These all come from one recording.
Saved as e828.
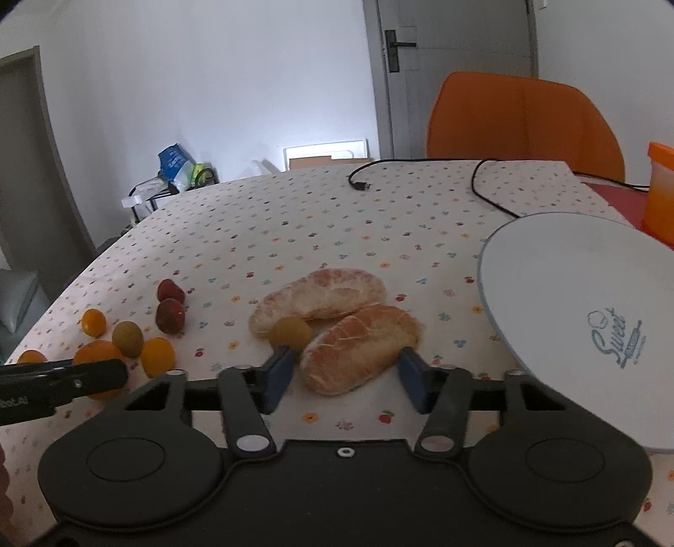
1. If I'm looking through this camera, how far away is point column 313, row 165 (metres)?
1.585
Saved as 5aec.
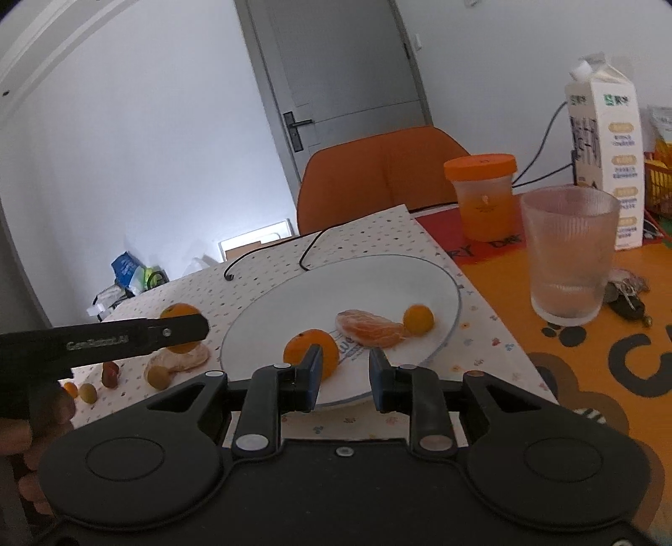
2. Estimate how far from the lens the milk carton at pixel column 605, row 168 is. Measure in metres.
0.234
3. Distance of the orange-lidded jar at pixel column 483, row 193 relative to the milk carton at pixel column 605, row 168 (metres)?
0.163
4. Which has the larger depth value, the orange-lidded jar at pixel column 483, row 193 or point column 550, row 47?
point column 550, row 47
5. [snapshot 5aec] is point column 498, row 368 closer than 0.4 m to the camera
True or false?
true
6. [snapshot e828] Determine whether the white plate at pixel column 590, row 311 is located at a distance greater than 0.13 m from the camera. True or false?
true
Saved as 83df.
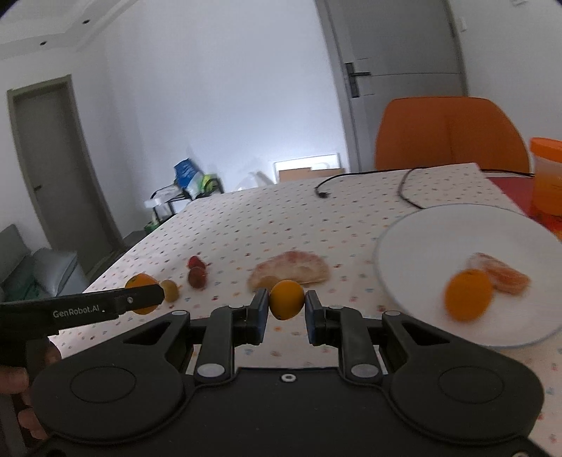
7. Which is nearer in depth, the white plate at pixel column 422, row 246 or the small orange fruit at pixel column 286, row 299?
small orange fruit
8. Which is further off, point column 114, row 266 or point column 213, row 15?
point column 213, row 15
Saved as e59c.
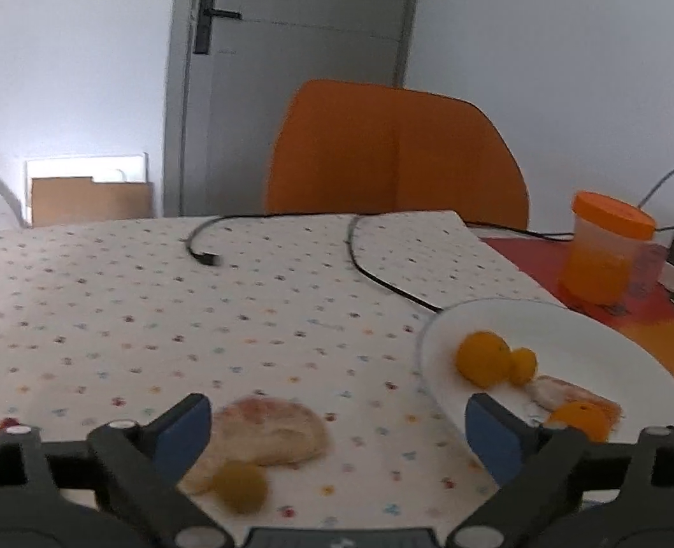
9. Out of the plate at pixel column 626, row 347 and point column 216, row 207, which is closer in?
plate at pixel column 626, row 347
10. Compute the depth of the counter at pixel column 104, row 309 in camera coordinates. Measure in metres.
0.338
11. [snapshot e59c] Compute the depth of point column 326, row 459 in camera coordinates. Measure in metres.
0.243
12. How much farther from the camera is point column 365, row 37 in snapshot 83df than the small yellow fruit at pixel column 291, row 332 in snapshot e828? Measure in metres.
1.064
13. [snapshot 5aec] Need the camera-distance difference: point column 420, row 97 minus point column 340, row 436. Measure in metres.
1.326
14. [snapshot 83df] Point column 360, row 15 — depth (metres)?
1.165
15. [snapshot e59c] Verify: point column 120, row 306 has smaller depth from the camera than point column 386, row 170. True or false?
true
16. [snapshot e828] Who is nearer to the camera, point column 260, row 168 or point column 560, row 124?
point column 560, row 124
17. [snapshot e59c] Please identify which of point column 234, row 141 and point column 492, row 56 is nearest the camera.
point column 492, row 56
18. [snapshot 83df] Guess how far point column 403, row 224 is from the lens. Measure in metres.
0.262
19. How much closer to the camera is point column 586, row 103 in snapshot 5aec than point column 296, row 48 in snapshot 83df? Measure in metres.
1.175
